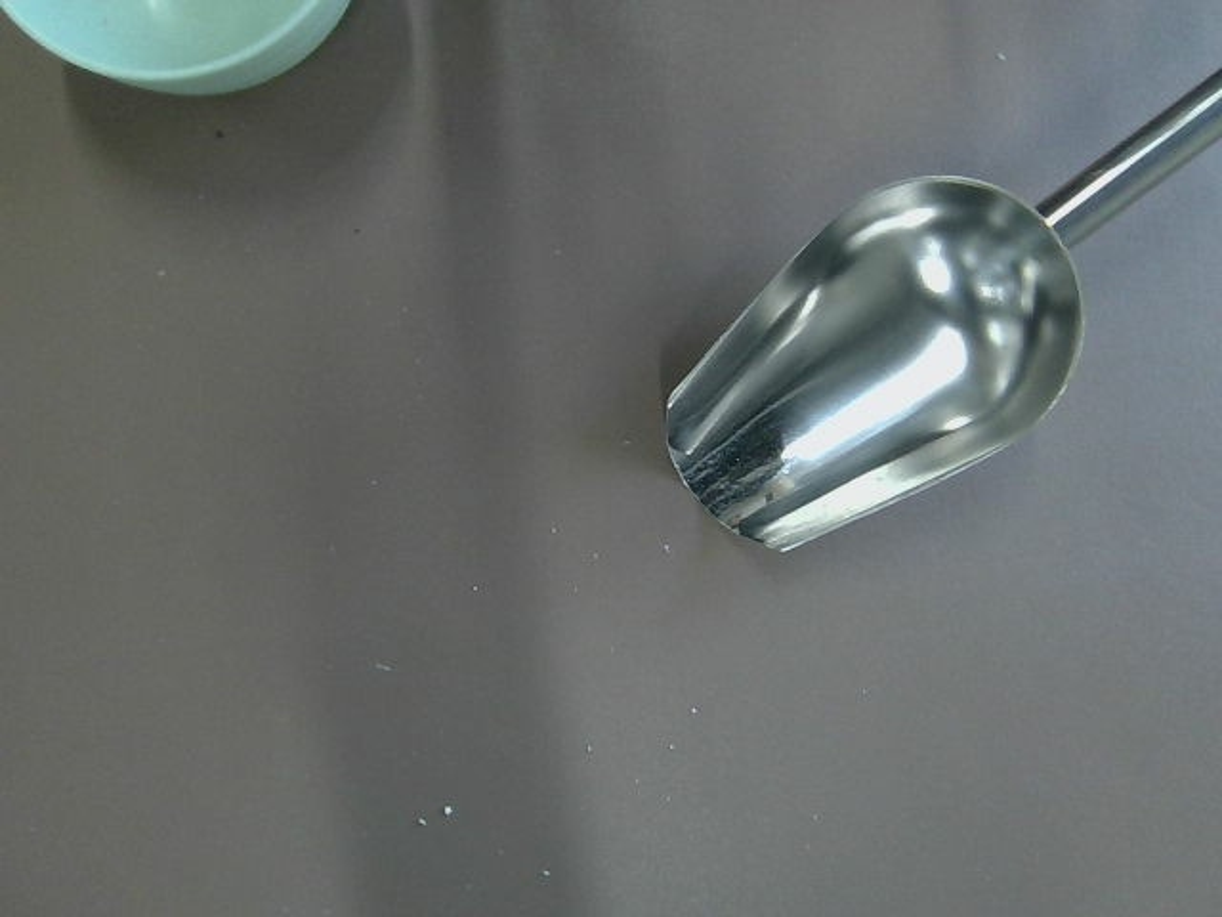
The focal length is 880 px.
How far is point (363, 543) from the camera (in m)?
0.340
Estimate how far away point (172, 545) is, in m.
0.341
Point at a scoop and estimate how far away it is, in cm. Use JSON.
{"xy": [879, 365], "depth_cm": 31.0}
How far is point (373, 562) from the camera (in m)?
0.340
